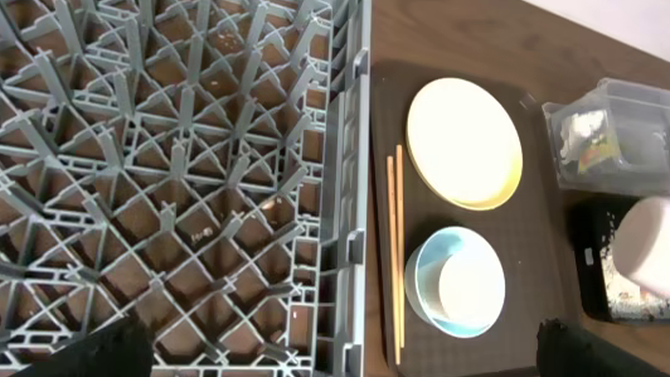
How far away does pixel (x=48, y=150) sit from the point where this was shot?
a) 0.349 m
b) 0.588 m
a
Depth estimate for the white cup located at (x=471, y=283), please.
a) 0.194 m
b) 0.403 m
b
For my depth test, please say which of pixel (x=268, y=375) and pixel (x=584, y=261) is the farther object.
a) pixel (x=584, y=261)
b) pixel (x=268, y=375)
a
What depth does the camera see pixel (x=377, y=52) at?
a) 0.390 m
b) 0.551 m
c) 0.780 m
b
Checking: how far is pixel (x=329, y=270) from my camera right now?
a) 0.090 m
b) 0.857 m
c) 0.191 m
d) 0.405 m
d
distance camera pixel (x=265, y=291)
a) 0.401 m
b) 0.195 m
a
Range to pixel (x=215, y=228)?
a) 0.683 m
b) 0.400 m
b
